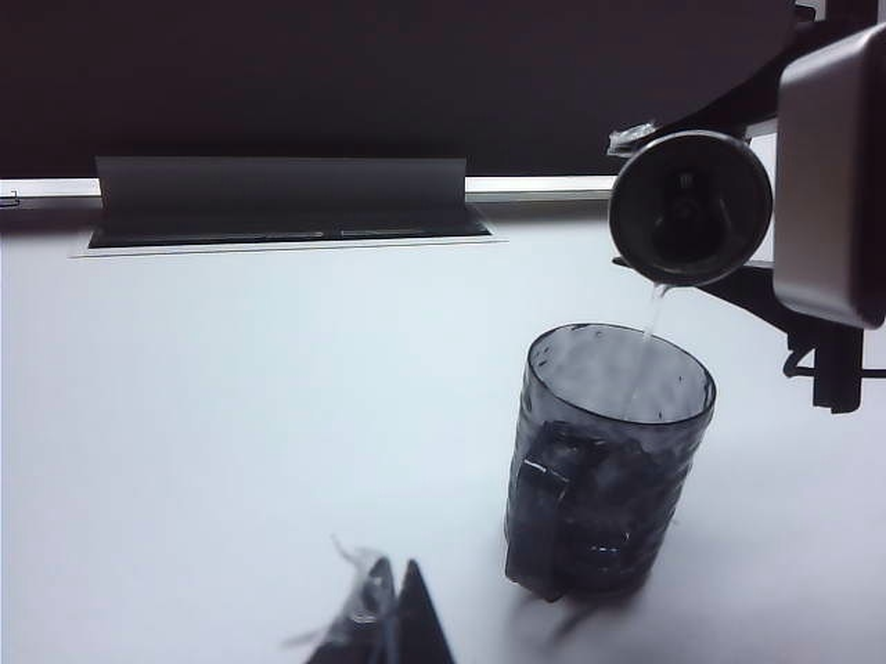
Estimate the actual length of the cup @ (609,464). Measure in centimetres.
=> 12.2 cm.
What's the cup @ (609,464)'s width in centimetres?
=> Approximately 7.0 cm.
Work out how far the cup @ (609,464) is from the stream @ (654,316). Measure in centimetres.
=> My estimate is 30.6 cm.
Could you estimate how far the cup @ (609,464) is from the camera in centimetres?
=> 23.5 cm, roughly.
